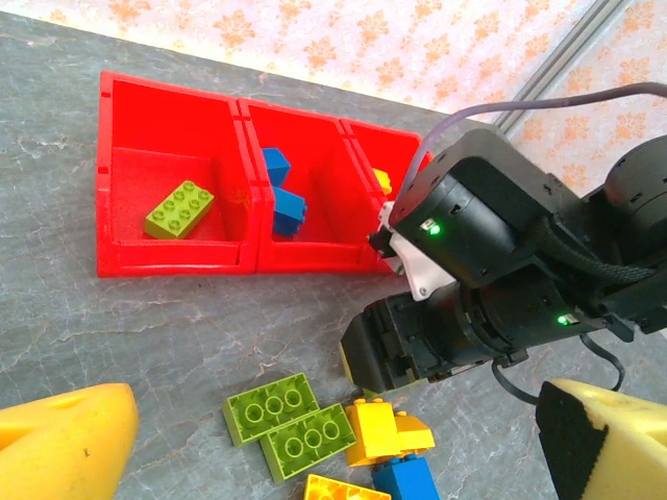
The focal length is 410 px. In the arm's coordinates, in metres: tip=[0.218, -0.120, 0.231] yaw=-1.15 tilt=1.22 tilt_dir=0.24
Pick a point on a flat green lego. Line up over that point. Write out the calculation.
Flat green lego: at (179, 208)
Where the gripper would land: below the picture
Gap right in the picture ≈ -0.059 m
Gap up in the picture ≈ 0.239 m
Picture right, in the arm's axes = (cos(yaw), sin(yaw)) = (cos(-1.15), sin(-1.15)) = (0.408, -0.913)
Picture up, in the arm's axes = (-sin(yaw), cos(yaw)) = (0.913, 0.408)
Move = gap right · picture right + gap up · picture up = -0.059 · (0.408, -0.913) + 0.239 · (0.913, 0.408) = (0.194, 0.151) m
Goal = tip + move = (0.218, -0.120) + (0.194, 0.151) = (0.412, 0.031) m
Length of the move = √(0.194² + 0.151²) = 0.246 m
Lined up before moving (within 0.02 m)? 0.246 ≥ 0.02, so no
